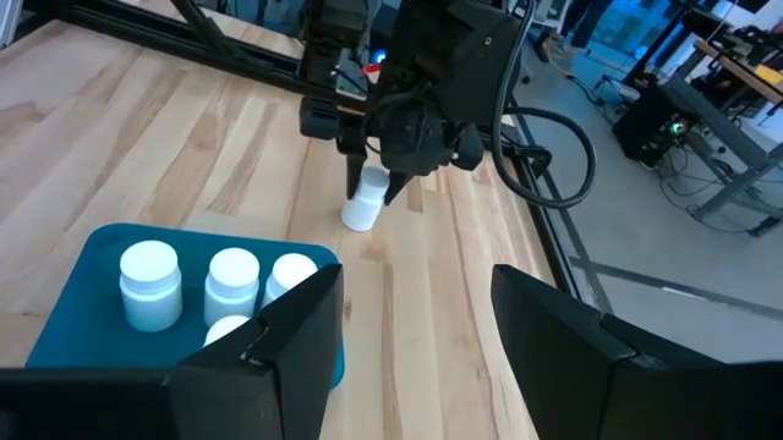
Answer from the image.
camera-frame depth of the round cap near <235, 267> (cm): 30.2
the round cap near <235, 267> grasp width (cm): 3.5
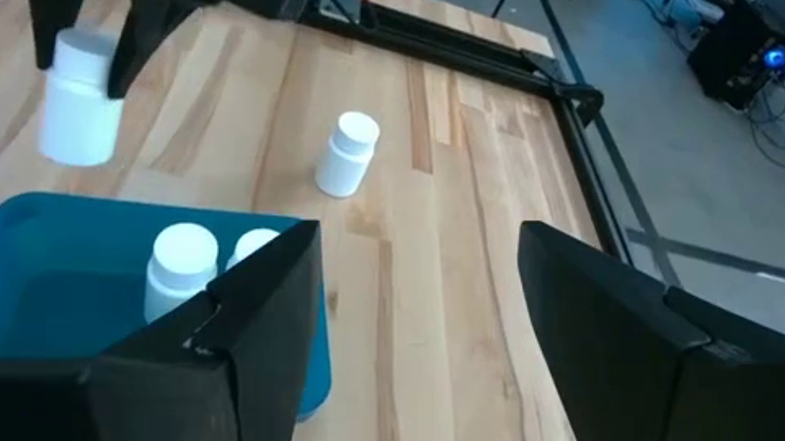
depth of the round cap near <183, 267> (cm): 30.0
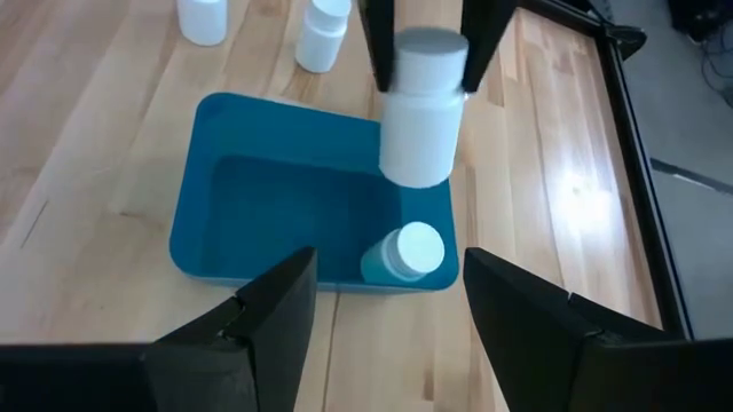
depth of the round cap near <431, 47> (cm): 15.6
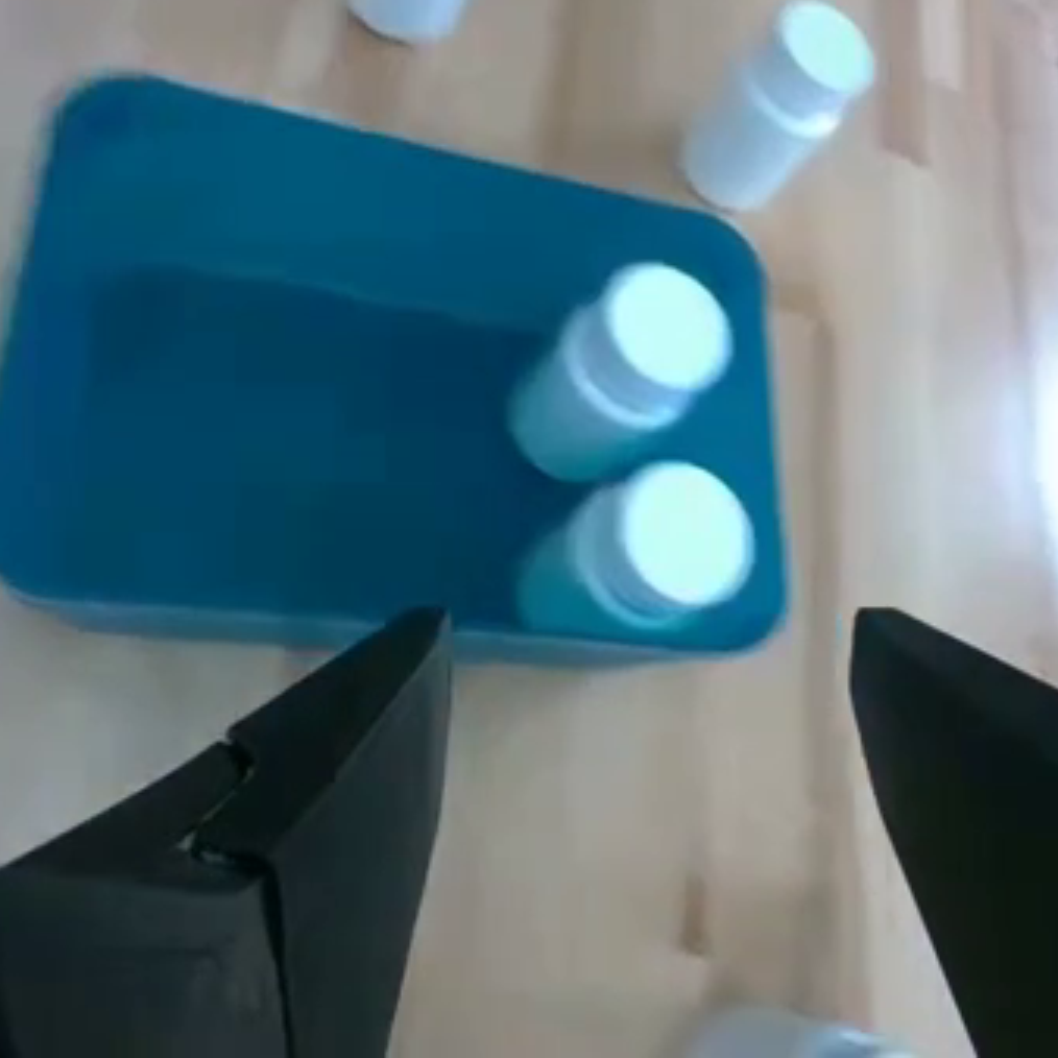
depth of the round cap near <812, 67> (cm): 32.8
